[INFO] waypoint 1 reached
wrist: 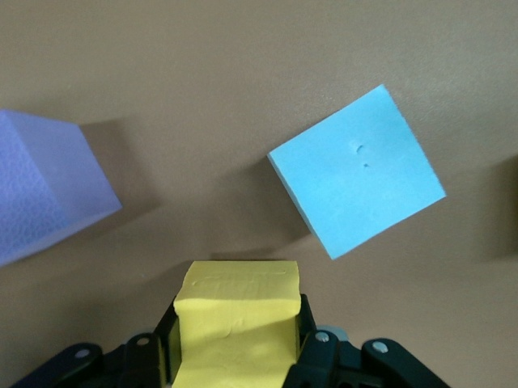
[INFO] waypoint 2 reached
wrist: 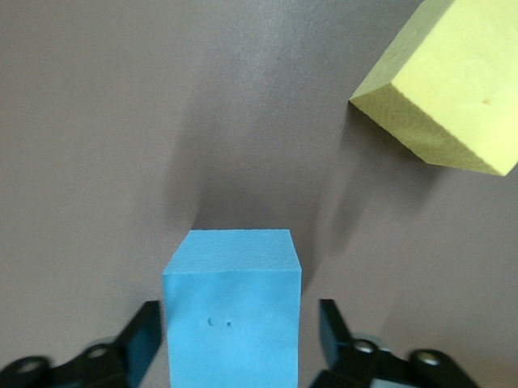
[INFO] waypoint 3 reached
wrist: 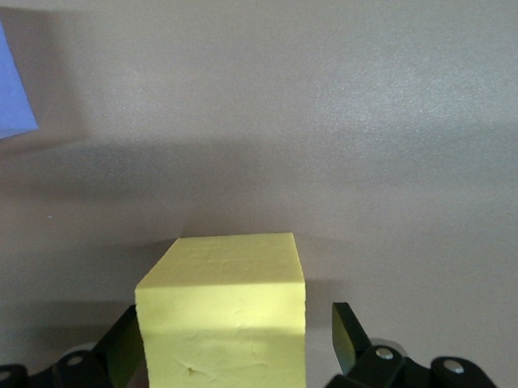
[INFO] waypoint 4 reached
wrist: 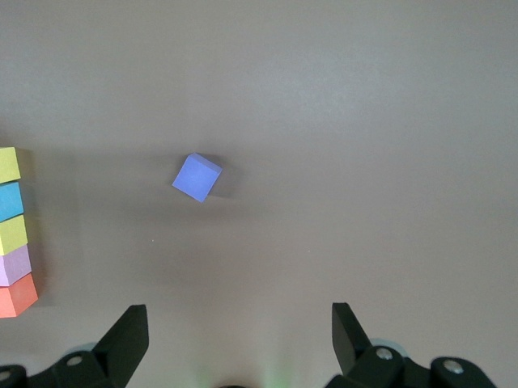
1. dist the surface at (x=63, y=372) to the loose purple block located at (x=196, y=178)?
44.8 centimeters
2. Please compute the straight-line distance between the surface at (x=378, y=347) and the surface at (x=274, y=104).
49.9 centimeters
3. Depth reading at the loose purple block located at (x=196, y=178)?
53.4 centimeters
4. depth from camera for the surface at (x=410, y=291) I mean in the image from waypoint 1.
20.7 centimeters
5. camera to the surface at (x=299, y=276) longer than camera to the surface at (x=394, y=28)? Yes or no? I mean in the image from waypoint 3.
no
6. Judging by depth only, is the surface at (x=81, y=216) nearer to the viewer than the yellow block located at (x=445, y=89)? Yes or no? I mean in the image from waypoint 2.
no
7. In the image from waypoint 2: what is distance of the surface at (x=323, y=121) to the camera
17.7 centimeters
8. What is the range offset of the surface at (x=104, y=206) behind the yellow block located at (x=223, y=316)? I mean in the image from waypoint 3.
5.6 centimeters
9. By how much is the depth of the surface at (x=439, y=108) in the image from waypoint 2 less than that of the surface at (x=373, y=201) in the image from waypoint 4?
48.2 centimeters
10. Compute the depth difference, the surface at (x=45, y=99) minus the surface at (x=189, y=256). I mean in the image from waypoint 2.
2.9 centimeters
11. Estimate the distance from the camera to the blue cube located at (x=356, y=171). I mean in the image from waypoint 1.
14.2 centimeters
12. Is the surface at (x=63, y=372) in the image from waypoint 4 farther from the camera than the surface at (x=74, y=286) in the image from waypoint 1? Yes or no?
no
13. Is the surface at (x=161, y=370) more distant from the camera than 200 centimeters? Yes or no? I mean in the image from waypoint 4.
no
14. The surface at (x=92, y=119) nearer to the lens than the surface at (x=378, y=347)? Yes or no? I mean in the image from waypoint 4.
no
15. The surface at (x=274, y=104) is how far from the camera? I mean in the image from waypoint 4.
55.9 centimeters
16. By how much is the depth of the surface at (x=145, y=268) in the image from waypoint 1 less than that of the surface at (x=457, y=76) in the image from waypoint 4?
33.9 centimeters
